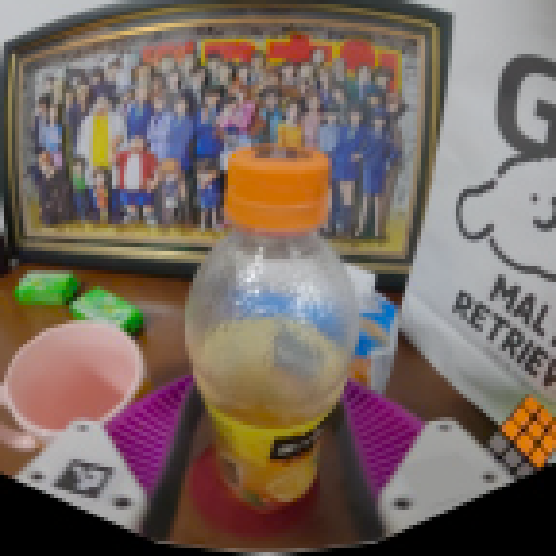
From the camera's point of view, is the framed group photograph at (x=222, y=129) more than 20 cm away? yep
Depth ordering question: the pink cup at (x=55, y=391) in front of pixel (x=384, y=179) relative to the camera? yep
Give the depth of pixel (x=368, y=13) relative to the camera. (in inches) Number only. 10.9
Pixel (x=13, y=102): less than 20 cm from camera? nope
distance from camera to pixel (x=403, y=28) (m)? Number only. 0.285
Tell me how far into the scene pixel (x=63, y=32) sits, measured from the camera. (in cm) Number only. 27.6
